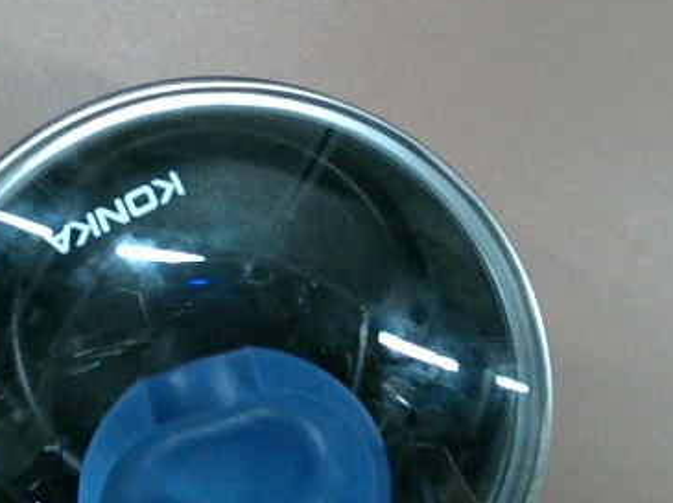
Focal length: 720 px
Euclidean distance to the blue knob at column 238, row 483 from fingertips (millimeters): 31
